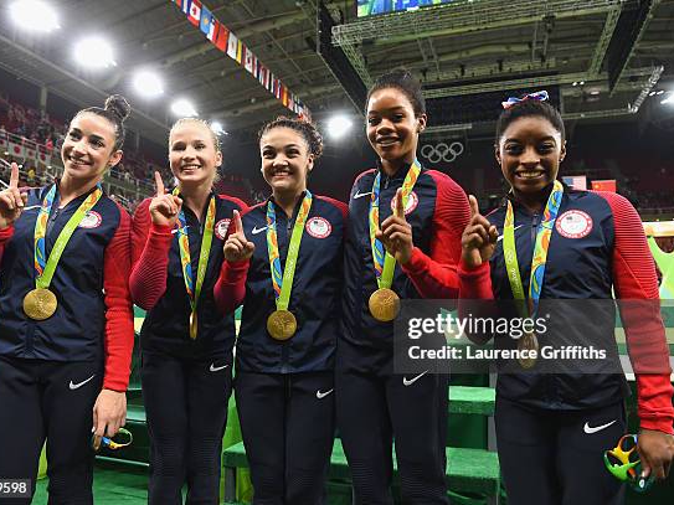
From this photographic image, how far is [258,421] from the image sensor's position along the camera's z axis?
1.76 m

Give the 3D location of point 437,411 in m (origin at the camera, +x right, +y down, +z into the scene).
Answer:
(0.32, 0.51, 1.68)

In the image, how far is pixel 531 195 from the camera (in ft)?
5.63

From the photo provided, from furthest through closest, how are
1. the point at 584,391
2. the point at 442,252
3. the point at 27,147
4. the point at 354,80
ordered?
the point at 27,147, the point at 354,80, the point at 442,252, the point at 584,391

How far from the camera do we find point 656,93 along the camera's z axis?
16.9m

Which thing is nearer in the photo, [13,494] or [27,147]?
[13,494]

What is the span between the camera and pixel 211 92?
668 inches

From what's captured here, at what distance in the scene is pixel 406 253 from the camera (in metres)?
1.58

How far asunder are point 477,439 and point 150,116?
1869 centimetres

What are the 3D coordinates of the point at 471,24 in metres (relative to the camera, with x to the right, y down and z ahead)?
(2.21, -3.76, 8.65)

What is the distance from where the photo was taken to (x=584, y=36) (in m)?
13.7

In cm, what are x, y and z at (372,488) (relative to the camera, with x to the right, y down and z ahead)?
(11, 75, 166)

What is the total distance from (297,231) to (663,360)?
3.98 ft

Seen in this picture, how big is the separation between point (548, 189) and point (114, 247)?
151 centimetres

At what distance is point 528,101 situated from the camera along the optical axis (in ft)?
5.73

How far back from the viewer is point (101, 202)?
1937mm

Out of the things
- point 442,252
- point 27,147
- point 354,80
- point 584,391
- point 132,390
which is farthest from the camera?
point 27,147

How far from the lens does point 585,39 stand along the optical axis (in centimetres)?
1370

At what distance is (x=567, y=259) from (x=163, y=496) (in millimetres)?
1583

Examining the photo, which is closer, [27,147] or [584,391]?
[584,391]

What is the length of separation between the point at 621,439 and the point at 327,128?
16564 mm

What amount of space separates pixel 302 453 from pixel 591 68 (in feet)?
40.0

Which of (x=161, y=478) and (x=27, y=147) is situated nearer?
(x=161, y=478)
